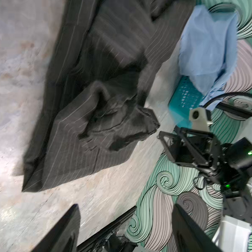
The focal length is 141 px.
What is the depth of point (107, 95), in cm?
15.2
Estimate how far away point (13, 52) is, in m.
0.134
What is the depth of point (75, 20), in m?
0.152
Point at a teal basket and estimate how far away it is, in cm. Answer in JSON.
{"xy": [184, 100], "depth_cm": 51.2}
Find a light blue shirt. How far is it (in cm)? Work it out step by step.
Location: (206, 43)
Edges: (179, 54), (237, 57)
Size in the image = √((237 − 179)² + (57 − 54)²) = 58 px
Physical size ≈ 16.3 cm
Distance from the camera = focal length × physical size ÷ size in the image = 141 × 16.3 ÷ 58 = 39.6 cm
